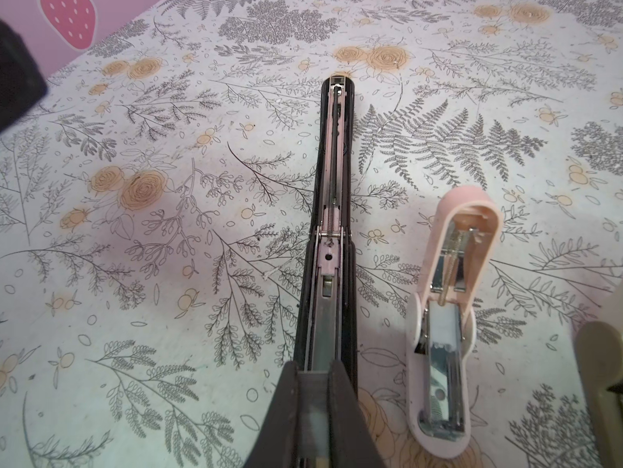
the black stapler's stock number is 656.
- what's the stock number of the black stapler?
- 656
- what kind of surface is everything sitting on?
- a white surface with a floral and leaf print
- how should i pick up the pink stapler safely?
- hold it by the plastic body and keep clear of the metal parts inside.
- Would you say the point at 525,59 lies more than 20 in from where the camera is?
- No
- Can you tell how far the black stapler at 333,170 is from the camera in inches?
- 6.8 in
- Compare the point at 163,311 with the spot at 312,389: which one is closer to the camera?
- The spot at 312,389
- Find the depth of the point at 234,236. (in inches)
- 7.5 in
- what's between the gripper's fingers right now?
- the near end of the open black stapler is between the gripper's fingers, though it's hard to tell if it's gripped.
